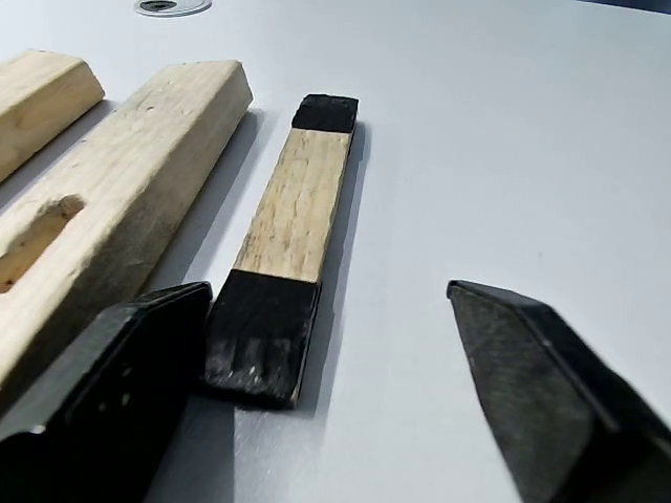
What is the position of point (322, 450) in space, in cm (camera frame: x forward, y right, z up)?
(8.1, -0.3, -4.5)

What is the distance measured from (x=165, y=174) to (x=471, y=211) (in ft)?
0.387

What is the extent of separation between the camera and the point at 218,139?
0.462ft

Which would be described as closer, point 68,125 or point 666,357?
point 666,357

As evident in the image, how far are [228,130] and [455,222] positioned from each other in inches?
4.34

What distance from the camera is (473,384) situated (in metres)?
0.091

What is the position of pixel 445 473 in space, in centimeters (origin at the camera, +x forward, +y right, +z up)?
(7.9, 2.8, -5.0)

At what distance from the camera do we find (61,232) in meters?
0.089

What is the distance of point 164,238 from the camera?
0.361ft

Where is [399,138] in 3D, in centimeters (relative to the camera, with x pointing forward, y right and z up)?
(16.2, 3.4, 6.7)

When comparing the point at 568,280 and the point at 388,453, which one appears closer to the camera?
the point at 388,453

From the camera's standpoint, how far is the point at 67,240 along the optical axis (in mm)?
87

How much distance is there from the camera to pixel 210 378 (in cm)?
7.8

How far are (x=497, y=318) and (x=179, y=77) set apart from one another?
164 millimetres

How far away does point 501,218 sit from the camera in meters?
0.131

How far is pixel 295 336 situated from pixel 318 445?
2.8 centimetres

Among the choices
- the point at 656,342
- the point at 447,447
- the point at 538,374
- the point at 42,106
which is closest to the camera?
the point at 538,374

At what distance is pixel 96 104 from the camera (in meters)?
0.168

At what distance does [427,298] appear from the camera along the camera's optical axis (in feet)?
0.355

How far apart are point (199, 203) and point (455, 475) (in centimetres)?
12.8

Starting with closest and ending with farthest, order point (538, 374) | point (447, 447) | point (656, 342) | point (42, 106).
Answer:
1. point (538, 374)
2. point (447, 447)
3. point (656, 342)
4. point (42, 106)

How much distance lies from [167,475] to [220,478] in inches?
0.51

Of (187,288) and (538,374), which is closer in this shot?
(538,374)
